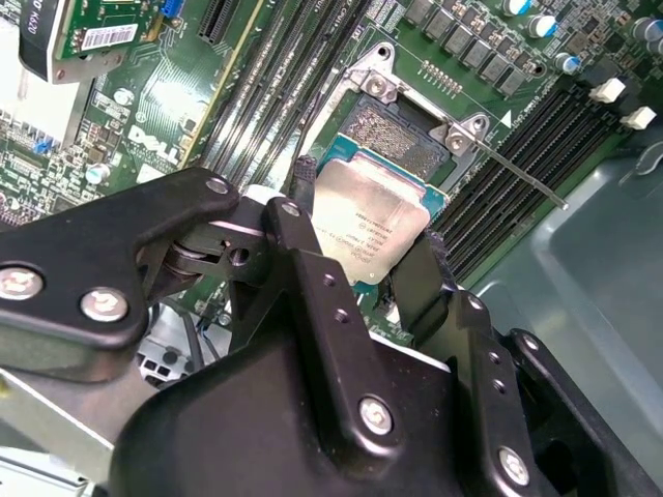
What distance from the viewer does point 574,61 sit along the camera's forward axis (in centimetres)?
17.1

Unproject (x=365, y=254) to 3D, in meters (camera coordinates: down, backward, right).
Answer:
(0.003, -0.151, 0.013)

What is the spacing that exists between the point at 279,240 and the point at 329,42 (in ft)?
0.393

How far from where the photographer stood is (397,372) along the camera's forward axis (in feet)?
0.271

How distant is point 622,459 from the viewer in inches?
3.36

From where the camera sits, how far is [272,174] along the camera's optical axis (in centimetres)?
21.0

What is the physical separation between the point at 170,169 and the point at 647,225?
222mm

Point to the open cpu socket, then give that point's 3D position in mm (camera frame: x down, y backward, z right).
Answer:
(399, 128), at (-55, -194, 33)

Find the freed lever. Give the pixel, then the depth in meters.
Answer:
[518, 175], 0.200 meters

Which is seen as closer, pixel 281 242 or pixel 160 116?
pixel 281 242

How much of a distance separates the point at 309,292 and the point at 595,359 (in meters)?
0.136

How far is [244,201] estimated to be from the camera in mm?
115

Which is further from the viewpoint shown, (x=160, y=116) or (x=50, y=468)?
(x=50, y=468)

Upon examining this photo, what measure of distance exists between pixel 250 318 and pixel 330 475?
0.048 metres

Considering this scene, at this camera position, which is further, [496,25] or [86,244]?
[496,25]

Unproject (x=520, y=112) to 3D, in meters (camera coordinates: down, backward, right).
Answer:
(-0.062, -0.190, 0.089)

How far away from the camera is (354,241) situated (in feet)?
0.486

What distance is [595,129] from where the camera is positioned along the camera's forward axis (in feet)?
0.619

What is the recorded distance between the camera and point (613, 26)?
17.0cm
